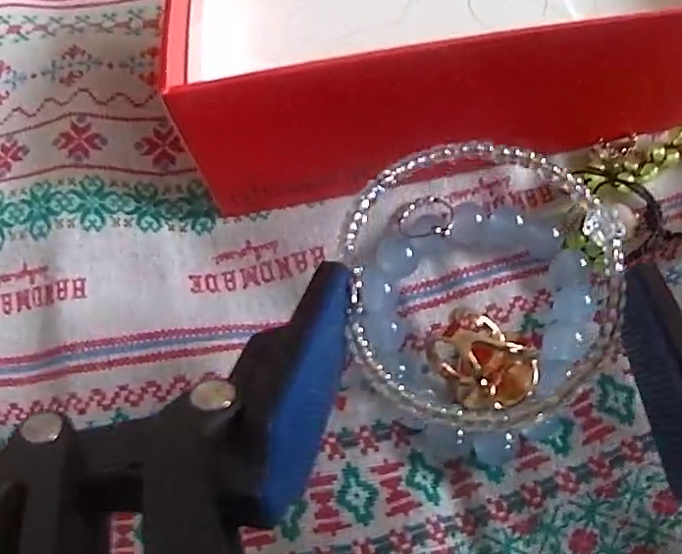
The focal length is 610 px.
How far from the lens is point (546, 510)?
0.14 m

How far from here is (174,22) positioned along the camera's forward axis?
0.14 m

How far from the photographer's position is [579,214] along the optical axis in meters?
0.16

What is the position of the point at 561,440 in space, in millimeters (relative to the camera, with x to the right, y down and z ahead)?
(53, 44, 144)

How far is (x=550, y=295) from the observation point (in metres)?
0.16

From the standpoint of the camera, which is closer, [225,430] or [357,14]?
[225,430]

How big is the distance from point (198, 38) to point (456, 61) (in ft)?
0.23

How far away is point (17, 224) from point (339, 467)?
0.11m

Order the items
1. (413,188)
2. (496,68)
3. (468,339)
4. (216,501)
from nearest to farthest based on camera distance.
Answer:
(216,501) → (496,68) → (468,339) → (413,188)

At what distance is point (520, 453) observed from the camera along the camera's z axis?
145 mm

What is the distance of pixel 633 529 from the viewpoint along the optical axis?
128 millimetres

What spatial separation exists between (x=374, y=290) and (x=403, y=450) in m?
0.04

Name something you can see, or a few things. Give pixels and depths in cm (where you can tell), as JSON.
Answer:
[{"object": "red box", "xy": [469, 57], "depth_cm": 12.9}, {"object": "blue bead bracelet", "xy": [567, 294]}, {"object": "clear bead ring", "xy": [410, 195]}]

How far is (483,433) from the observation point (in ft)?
0.48

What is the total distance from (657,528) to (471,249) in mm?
93

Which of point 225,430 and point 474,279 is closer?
point 225,430

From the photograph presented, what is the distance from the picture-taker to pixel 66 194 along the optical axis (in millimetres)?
168

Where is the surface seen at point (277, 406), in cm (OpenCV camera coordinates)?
(-1.0, 1.9, 8.9)
